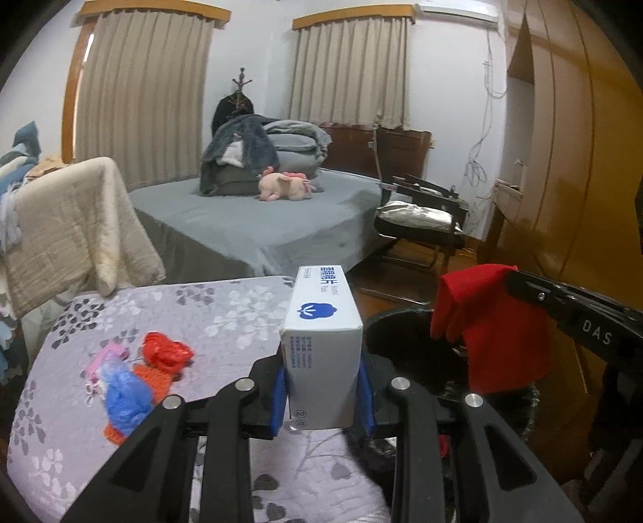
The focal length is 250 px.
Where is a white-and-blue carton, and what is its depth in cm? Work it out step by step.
Pixel: (322, 324)
Edge pixels: (281, 347), (361, 347)
Size in pixels = 361 - 281 = 80 px
Physical size ≈ 2.9 cm
Depth = focal length * physical size / size in pixels = 250 * 2.9 / 80 = 9.1 cm
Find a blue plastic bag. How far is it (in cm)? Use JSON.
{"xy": [128, 398], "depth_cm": 18.4}
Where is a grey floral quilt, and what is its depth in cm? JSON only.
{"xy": [306, 478], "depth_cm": 19.1}
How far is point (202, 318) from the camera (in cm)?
39.5
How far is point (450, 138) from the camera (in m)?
1.859
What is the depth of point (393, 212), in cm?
117.0
